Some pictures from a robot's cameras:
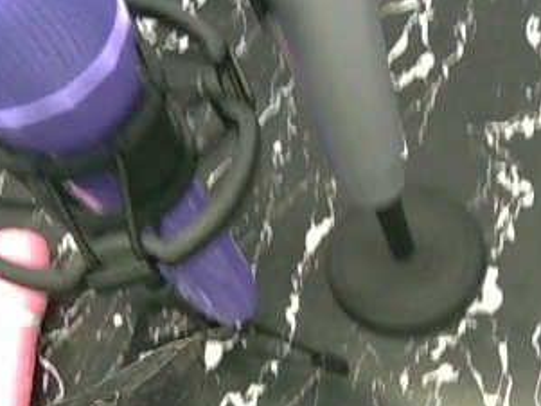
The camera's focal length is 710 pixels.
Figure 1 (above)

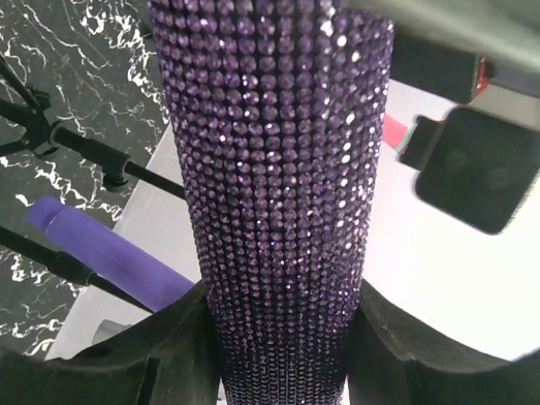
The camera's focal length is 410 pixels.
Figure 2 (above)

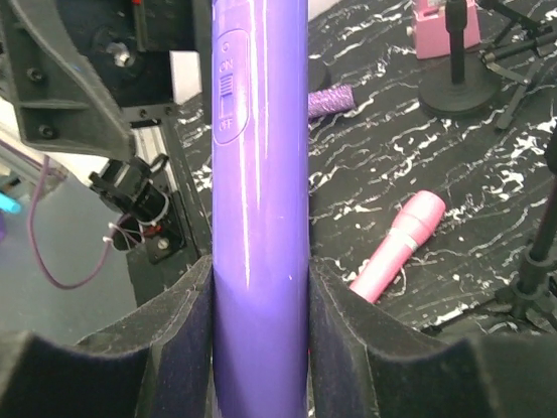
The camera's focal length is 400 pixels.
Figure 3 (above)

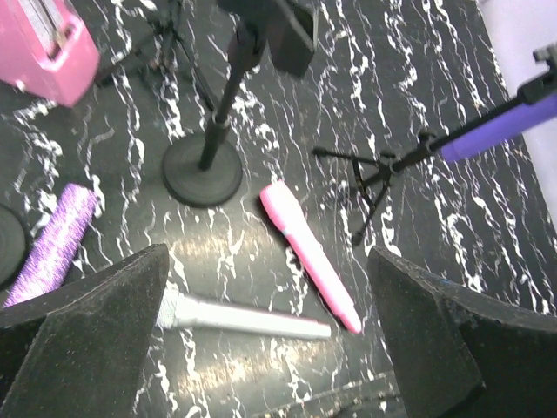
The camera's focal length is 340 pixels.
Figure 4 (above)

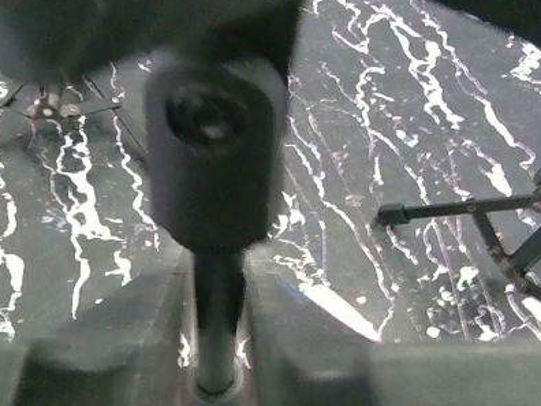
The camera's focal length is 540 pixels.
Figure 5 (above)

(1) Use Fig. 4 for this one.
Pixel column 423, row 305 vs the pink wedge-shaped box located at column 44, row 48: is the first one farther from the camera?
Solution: Nope.
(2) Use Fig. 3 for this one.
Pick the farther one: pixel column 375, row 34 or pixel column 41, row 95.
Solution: Pixel column 375, row 34 is further.
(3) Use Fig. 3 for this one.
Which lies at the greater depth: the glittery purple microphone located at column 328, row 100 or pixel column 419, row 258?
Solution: The glittery purple microphone located at column 328, row 100 is the farther one.
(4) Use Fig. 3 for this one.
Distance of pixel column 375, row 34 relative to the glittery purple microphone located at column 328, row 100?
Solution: ~0.188 meters
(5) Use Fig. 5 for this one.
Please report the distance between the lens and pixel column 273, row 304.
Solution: 0.095 meters or so.
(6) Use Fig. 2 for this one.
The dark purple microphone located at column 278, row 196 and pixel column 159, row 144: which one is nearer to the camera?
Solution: I'd say the dark purple microphone located at column 278, row 196.
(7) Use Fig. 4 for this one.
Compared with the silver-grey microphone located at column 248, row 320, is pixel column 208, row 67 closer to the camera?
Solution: Nope.
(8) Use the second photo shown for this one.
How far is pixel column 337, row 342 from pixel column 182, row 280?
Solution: ~0.244 meters
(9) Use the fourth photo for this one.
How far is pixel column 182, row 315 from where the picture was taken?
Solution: Depth: 0.384 meters.
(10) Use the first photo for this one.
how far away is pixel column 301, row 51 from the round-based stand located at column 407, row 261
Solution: It's about 0.269 meters.
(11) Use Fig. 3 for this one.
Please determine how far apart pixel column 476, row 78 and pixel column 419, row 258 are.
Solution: 0.289 meters
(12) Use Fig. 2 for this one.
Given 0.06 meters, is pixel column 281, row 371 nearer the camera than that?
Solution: Nope.
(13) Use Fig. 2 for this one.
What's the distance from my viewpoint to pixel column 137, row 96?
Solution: Approximately 0.654 meters.
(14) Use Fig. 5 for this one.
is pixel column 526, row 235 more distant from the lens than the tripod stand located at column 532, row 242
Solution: Yep.
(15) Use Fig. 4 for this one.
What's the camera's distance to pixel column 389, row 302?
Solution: Its depth is about 0.122 meters.
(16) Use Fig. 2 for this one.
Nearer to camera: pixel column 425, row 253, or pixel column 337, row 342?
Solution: Pixel column 337, row 342 is nearer.
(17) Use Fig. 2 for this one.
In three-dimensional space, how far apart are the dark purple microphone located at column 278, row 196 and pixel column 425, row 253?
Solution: 0.708 meters or so.
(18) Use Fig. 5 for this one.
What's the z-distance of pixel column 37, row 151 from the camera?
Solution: About 0.391 meters.
